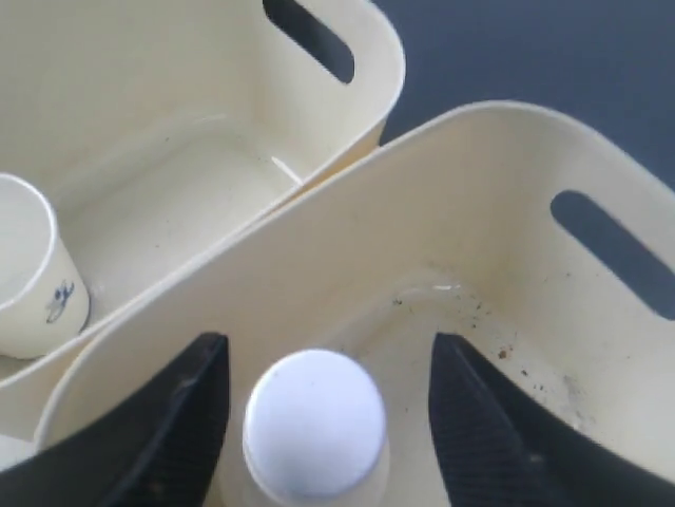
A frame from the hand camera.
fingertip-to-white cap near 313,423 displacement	0.005 meters left, 0.028 meters down, 0.015 meters forward
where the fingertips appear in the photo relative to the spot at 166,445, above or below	above
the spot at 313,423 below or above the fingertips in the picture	below
